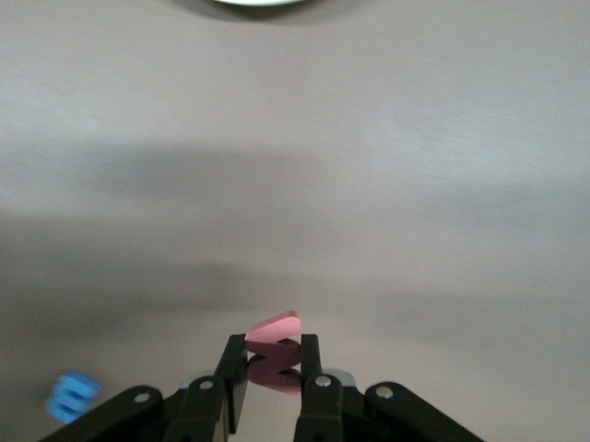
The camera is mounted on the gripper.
Q1. What depth would a depth sensor at the camera report for the surface at (244, 341), in centimeters?
A1. 15.0 cm

Q2. Which would the camera see as farther away: the pink foam letter at (273, 332) or the surface at (336, 366)?
A2. The surface at (336, 366)

Q3. Distance between the pink foam letter at (273, 332) and the surface at (244, 341) please
(Unit: centimeters)
A3. 1.3 cm

Q4. Range to the surface at (548, 216), in centimeters?
A4. 23.2 cm

